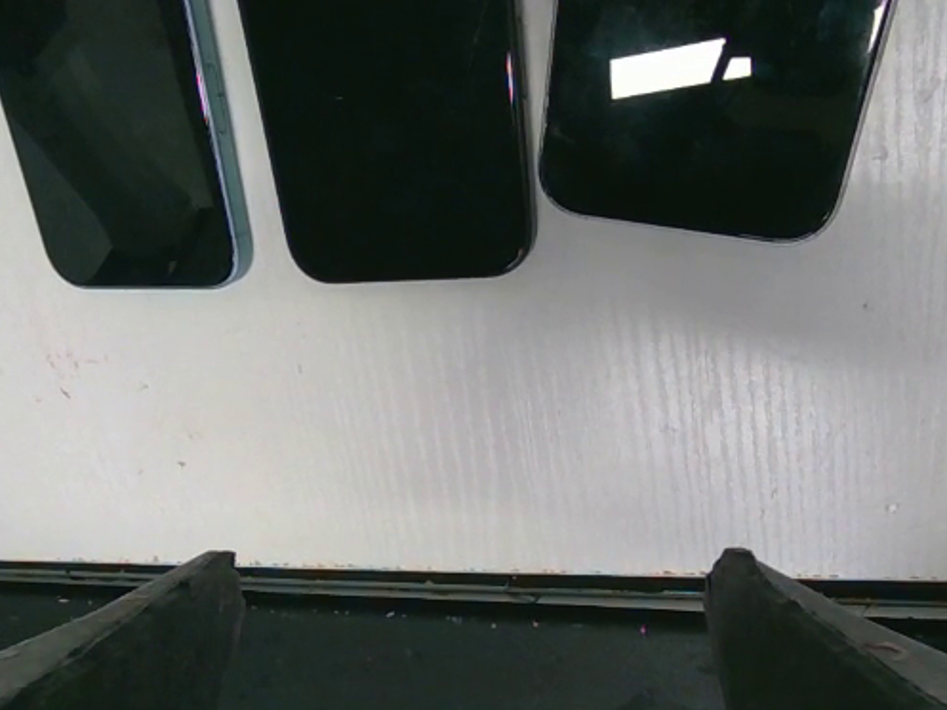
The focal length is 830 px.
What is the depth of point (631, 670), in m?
0.269
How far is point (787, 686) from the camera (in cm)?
10.9
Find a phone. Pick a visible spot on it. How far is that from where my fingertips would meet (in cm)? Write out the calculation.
Where the fingertips would meet: pixel (475, 562), depth ≈ 14.9 cm
Phone: pixel (709, 90), depth ≈ 18.5 cm
Forward = object depth - fingertip depth = 18.5 - 14.9 = 3.6 cm
Right of the fingertips ≈ 5.2 cm
Down from the fingertips ≈ -10.2 cm
Straight-line distance = sqrt(forward^2 + right^2 + down^2) = sqrt(3.6^2 + 5.2^2 + (-10.2)^2) = 12.0 cm
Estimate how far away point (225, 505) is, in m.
0.291
